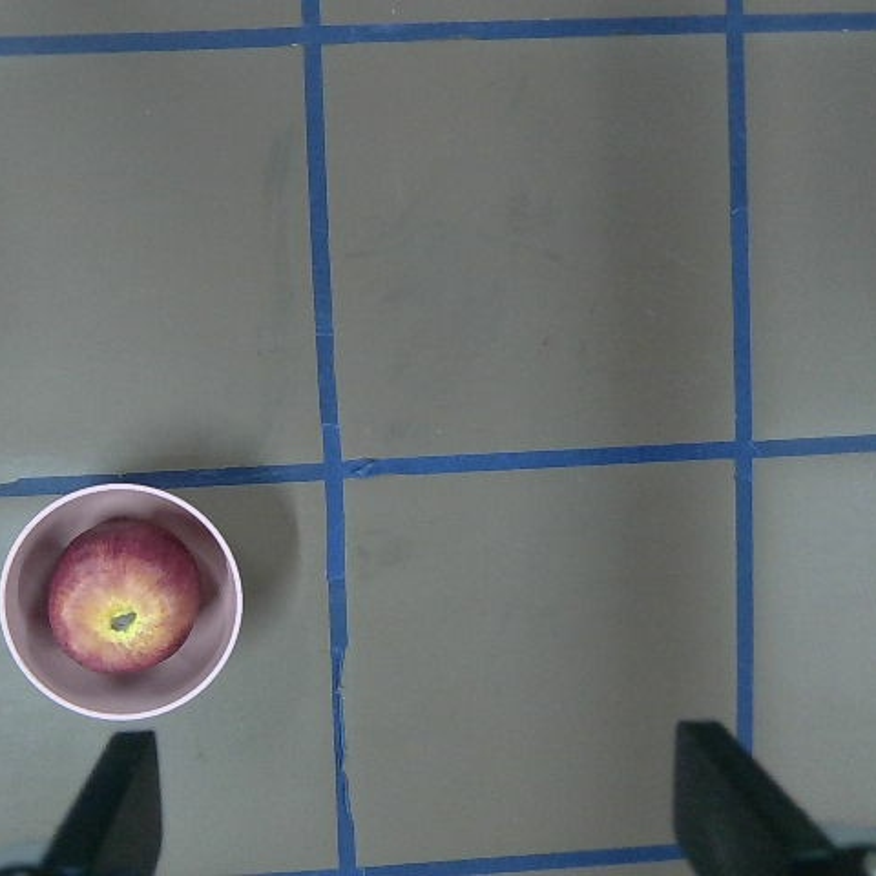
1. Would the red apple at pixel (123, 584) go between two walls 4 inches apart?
Yes.
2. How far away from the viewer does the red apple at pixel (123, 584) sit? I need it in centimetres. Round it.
Roughly 41 centimetres.
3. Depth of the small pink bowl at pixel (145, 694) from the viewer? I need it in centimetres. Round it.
The camera is 44 centimetres from the small pink bowl at pixel (145, 694).
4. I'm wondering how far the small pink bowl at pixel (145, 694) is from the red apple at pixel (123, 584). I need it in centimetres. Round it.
Looks like 7 centimetres.
